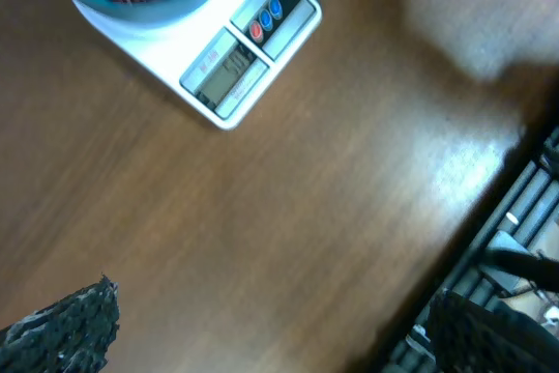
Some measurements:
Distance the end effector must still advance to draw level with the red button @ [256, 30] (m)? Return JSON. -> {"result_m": 0.271}
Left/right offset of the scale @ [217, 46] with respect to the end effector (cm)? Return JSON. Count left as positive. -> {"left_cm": 5.5}
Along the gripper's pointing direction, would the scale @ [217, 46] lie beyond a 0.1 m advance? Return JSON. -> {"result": true}
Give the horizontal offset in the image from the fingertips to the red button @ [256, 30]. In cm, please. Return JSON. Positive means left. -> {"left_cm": 2.1}
